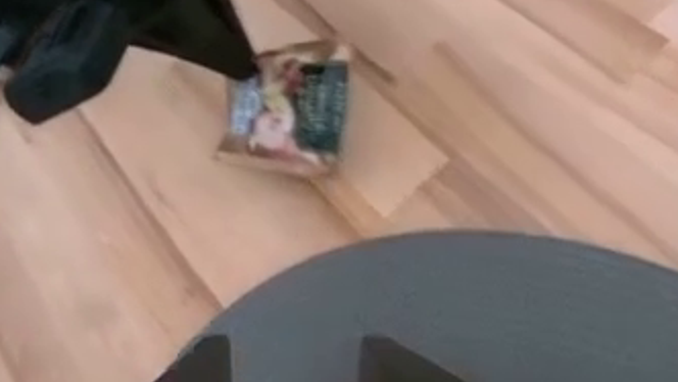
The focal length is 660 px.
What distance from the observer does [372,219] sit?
12.99 inches

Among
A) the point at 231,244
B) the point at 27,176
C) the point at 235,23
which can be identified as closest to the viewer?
the point at 235,23

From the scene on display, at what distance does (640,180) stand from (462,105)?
0.277ft

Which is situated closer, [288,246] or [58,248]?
[288,246]

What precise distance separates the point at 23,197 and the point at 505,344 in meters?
0.321

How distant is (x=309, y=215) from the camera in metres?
0.343

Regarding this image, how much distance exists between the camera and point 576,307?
0.929 ft

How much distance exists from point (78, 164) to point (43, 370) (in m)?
0.134

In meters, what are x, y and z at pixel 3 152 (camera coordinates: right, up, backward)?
(-0.240, 0.029, -0.448)

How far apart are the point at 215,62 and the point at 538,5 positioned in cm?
15.6

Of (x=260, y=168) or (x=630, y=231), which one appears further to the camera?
(x=260, y=168)

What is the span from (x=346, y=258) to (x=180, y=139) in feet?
0.438

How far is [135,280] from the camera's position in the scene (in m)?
0.368

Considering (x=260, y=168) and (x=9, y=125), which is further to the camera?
(x=9, y=125)

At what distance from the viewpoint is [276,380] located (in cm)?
31.6

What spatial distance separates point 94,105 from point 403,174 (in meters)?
0.221

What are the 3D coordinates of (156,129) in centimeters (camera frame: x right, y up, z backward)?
(-11.3, 3.8, -40.1)

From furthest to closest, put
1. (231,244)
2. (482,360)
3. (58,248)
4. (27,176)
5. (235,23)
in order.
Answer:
1. (27,176)
2. (58,248)
3. (231,244)
4. (235,23)
5. (482,360)

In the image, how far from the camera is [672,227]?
0.931 feet

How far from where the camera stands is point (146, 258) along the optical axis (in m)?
0.371

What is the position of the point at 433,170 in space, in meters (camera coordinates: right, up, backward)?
(0.044, 0.009, -0.328)

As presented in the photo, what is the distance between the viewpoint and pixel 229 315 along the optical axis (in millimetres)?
337

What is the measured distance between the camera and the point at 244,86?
34.9 cm
